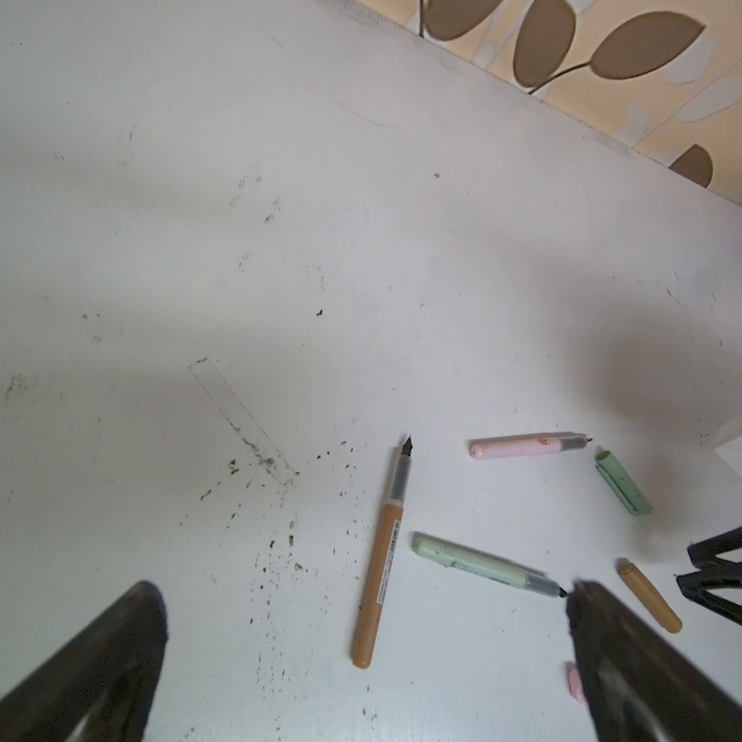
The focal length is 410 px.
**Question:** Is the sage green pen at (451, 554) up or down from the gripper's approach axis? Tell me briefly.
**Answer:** Shift down.

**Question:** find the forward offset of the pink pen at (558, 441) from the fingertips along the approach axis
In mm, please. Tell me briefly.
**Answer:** It's 199 millimeters.

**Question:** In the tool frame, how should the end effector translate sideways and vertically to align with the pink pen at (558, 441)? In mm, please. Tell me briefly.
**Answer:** The gripper should go 149 millimeters right and 103 millimeters down.

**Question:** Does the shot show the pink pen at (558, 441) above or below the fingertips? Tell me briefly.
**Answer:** The pink pen at (558, 441) appears above the fingertips in the shot.

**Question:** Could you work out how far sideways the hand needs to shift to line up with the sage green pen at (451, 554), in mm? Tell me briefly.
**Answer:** Should be 53 millimeters right.

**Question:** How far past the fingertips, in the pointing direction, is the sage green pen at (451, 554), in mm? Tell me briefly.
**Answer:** 120 millimeters.

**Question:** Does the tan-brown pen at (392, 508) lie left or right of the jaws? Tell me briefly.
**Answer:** From what I can see, right.

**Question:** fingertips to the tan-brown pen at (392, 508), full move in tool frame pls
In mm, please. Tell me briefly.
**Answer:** It's 17 millimeters right, 95 millimeters down and 127 millimeters forward.

